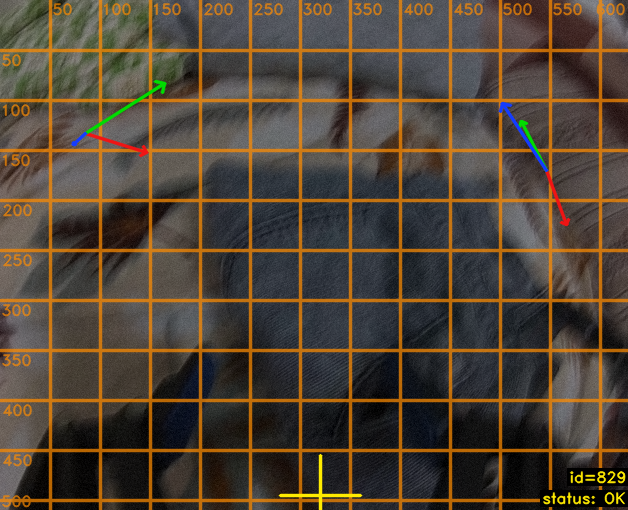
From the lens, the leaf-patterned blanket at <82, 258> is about 0.16 metres away.
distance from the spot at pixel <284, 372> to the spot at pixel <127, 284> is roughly 0.12 metres
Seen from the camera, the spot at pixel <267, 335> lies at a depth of 0.13 metres.
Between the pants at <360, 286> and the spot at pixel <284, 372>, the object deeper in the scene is the pants at <360, 286>.
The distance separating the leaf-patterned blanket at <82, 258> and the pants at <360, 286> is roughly 0.19 metres.
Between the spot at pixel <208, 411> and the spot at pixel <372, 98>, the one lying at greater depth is the spot at pixel <372, 98>.
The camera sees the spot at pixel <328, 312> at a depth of 0.13 metres.
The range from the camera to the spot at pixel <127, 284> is 0.16 metres.
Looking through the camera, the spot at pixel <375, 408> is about 0.11 metres away.
